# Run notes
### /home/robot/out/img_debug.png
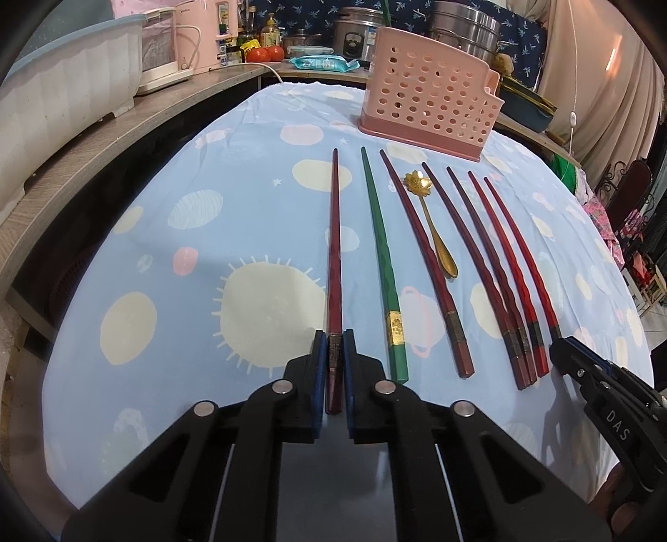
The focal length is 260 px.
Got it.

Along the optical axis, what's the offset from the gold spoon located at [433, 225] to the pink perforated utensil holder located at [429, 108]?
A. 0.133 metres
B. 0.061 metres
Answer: B.
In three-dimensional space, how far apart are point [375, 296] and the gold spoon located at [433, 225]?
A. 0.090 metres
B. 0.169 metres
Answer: A.
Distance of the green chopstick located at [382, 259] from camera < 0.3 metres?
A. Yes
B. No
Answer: A.
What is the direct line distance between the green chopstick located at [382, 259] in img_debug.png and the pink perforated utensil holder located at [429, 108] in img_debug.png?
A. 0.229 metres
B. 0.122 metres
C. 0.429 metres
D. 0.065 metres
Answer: A.
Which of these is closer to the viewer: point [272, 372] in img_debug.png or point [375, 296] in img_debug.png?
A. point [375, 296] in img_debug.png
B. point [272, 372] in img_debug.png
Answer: B.
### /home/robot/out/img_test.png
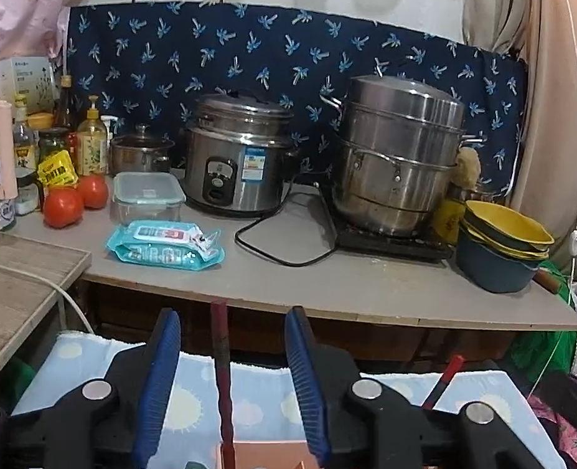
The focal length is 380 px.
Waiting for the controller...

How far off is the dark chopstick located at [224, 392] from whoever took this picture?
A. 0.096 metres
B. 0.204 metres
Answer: B.
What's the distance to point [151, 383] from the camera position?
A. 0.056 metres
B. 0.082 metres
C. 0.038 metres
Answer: B.
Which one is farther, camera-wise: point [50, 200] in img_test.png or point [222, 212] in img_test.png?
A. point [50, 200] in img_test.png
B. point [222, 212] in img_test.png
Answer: B.
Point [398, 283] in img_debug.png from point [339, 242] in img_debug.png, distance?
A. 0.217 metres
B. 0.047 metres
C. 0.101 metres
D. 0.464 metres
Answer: B.
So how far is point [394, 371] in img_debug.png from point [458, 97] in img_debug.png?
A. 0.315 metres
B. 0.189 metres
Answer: A.
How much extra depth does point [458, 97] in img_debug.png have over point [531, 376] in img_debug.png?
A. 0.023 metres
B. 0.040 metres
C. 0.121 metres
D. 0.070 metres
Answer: C.
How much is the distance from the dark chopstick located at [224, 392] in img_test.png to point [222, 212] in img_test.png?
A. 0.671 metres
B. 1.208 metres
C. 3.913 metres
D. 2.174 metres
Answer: A.
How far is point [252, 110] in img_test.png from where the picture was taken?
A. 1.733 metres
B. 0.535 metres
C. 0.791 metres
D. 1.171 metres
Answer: C.
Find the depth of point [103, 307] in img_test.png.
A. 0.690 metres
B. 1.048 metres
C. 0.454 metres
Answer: A.
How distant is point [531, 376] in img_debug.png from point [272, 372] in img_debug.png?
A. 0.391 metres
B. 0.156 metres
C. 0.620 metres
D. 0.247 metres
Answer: B.
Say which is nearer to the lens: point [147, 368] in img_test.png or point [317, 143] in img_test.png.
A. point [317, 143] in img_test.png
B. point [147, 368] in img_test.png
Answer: B.
